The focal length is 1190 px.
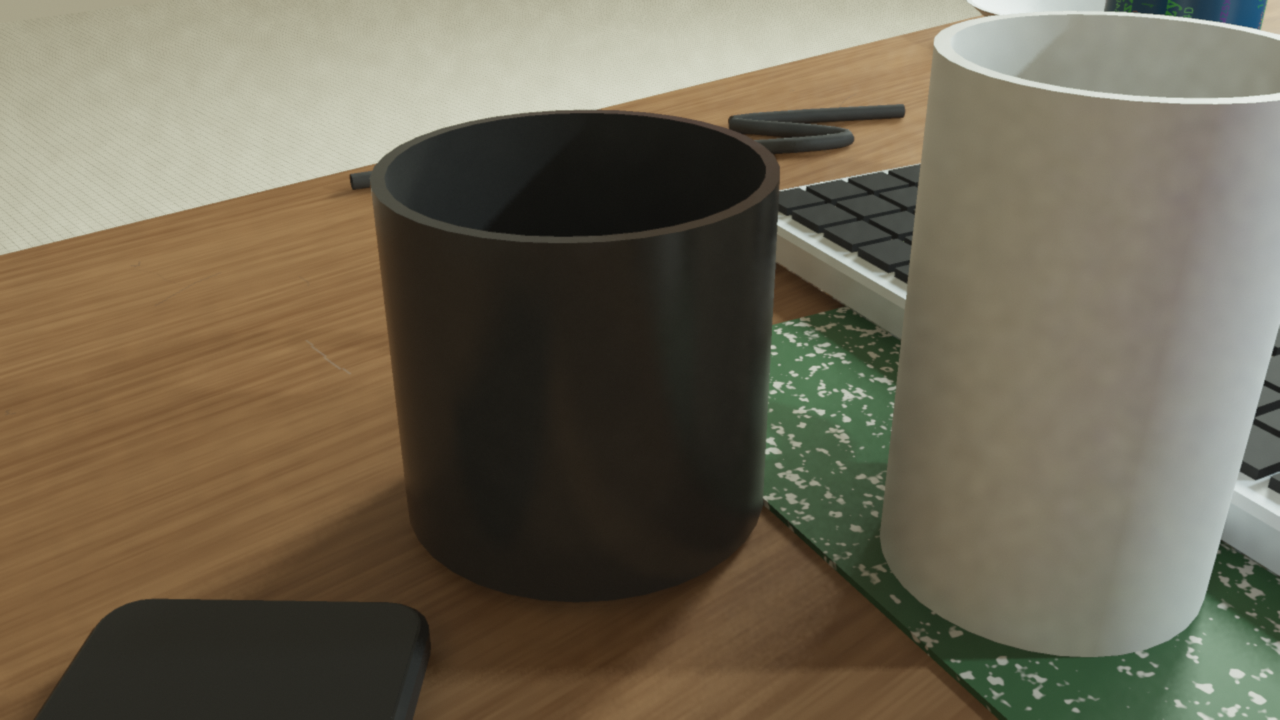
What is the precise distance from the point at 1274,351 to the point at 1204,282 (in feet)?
0.47

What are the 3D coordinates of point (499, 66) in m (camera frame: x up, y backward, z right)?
(0.868, -3.506, -0.415)

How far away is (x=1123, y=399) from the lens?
211 mm

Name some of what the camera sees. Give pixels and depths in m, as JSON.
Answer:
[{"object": "mug", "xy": [580, 347], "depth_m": 0.226}]

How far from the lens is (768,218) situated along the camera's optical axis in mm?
241

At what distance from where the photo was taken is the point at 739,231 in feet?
0.76

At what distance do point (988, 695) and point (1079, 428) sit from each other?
56mm

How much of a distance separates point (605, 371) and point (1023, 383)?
0.08m

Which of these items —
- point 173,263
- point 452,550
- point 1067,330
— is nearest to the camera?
point 1067,330

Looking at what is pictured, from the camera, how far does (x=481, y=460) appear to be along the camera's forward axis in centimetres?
24.3

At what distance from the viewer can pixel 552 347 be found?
0.23m

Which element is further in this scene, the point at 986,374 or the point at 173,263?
the point at 173,263

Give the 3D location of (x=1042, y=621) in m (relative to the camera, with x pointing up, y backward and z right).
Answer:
(-0.052, -0.236, 0.080)

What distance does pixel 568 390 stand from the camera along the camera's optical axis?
23.0 cm

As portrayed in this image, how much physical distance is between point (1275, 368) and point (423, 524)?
0.22 metres

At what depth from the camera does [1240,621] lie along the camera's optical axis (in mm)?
248

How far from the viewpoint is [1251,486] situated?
267 millimetres

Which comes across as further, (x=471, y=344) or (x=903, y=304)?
(x=903, y=304)
